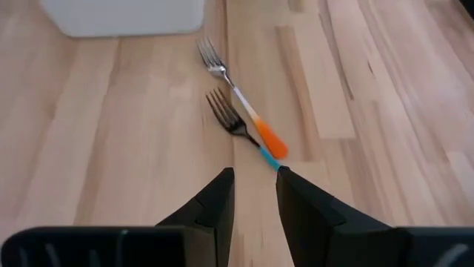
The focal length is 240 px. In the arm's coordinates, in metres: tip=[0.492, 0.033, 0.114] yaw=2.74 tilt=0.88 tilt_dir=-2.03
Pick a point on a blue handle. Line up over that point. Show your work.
Blue handle: pixel (272, 162)
Spot straight below the gripper: (239, 223)
Error right in the picture ≈ 0.033 m
Error up in the picture ≈ 0.058 m
Picture right, in the arm's axes = (cos(yaw), sin(yaw)) = (cos(2.74), sin(2.74)) = (-0.920, 0.391)
Picture up, in the arm's axes = (-sin(yaw), cos(yaw)) = (-0.391, -0.920)
Move = error right × picture right + error up × picture up = 0.033 × (-0.920, 0.391) + 0.058 × (-0.391, -0.920) = (-0.053, -0.040) m
Target = tip + move = (0.492, 0.033) + (-0.053, -0.040) = (0.439, -0.007) m
Distance to move = √((-0.053)² + (-0.040)²) = 0.066 m
Lined up already (within 0.02 m)? 0.066 ≥ 0.02, so no
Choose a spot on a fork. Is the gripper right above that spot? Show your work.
Fork: pixel (215, 64)
Spot straight below the gripper: (239, 223)
Error right in the picture ≈ -0.029 m
Error up in the picture ≈ 0.183 m
Picture right, in the arm's axes = (cos(yaw), sin(yaw)) = (cos(2.74), sin(2.74)) = (-0.920, 0.391)
Picture up, in the arm's axes = (-sin(yaw), cos(yaw)) = (-0.391, -0.920)
Move = error right × picture right + error up × picture up = -0.029 × (-0.920, 0.391) + 0.183 × (-0.391, -0.920) = (-0.045, -0.180) m
Target = tip + move = (0.492, 0.033) + (-0.045, -0.180) = (0.447, -0.147) m
Distance to move = √((-0.045)² + (-0.180)²) = 0.186 m
Lined up (within 0.02 m)? 0.186 ≥ 0.02, so no
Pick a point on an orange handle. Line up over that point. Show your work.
Orange handle: pixel (275, 144)
Spot straight below the gripper: (239, 223)
Error right in the picture ≈ 0.038 m
Error up in the picture ≈ 0.077 m
Picture right, in the arm's axes = (cos(yaw), sin(yaw)) = (cos(2.74), sin(2.74)) = (-0.920, 0.391)
Picture up, in the arm's axes = (-sin(yaw), cos(yaw)) = (-0.391, -0.920)
Move = error right × picture right + error up × picture up = 0.038 × (-0.920, 0.391) + 0.077 × (-0.391, -0.920) = (-0.065, -0.056) m
Target = tip + move = (0.492, 0.033) + (-0.065, -0.056) = (0.427, -0.023) m
Distance to move = √((-0.065)² + (-0.056)²) = 0.086 m
Lined up already (within 0.02 m)? 0.086 ≥ 0.02, so no
